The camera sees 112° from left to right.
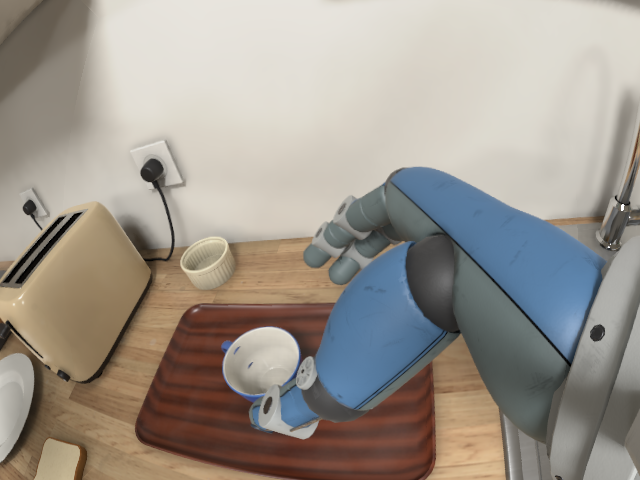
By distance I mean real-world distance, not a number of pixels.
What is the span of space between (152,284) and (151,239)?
12.4 centimetres

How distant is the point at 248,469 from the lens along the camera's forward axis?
277 mm

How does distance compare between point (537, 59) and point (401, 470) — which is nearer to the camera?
point (401, 470)

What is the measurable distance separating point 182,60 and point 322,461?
1.760ft

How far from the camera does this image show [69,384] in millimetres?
405

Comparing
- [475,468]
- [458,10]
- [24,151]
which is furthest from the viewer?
[24,151]

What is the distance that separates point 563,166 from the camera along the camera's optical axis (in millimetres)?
412

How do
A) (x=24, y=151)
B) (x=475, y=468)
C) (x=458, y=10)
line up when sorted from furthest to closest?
(x=24, y=151) → (x=458, y=10) → (x=475, y=468)

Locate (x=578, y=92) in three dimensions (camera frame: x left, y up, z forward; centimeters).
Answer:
(-37.1, 21.2, 33.4)

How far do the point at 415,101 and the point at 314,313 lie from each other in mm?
317

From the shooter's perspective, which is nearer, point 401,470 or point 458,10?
point 401,470

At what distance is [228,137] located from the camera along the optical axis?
1.549 feet

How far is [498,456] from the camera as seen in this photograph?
0.798 ft

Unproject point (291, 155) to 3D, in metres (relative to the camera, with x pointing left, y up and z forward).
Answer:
(0.043, 0.127, 0.480)

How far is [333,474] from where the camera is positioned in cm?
26.7

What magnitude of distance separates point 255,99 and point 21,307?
439 millimetres

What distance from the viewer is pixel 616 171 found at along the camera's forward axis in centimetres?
39.1

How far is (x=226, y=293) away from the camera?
51.1 centimetres

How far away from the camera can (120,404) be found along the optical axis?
37.1cm

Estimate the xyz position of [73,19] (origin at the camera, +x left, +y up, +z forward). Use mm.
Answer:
(405, 362, 343)

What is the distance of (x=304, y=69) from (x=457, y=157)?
25.0 cm

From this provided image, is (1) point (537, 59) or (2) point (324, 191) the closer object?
(1) point (537, 59)

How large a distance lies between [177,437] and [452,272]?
1.260 ft
